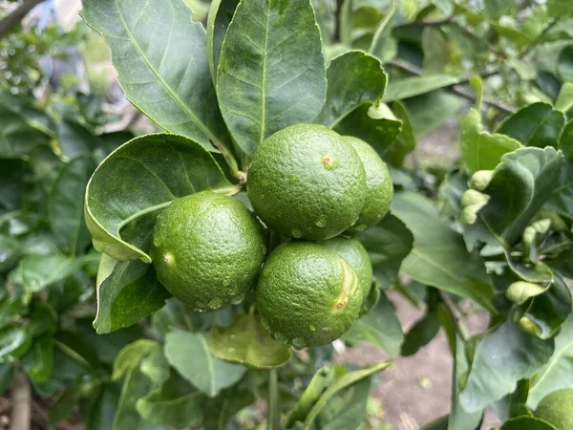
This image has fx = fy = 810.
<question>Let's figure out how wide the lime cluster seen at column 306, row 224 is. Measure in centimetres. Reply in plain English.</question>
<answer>Edge to edge, the lime cluster seen at column 306, row 224 spans 9.4 centimetres.</answer>
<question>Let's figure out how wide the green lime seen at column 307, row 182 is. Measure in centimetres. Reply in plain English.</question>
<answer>Edge to edge, the green lime seen at column 307, row 182 spans 4.6 centimetres.</answer>
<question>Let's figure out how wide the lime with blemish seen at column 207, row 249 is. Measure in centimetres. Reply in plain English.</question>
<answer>Edge to edge, the lime with blemish seen at column 207, row 249 spans 4.5 centimetres.</answer>
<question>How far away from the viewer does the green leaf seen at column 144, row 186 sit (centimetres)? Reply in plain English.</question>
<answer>In camera coordinates, the green leaf seen at column 144, row 186 has a depth of 31.3 centimetres.</answer>
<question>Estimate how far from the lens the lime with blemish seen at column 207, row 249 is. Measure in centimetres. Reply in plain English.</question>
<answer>The distance between the lens and the lime with blemish seen at column 207, row 249 is 30.2 centimetres.</answer>
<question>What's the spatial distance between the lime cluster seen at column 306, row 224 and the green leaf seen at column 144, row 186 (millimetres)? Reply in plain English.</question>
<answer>The lime cluster seen at column 306, row 224 and the green leaf seen at column 144, row 186 sit about 64 millimetres from each other.</answer>
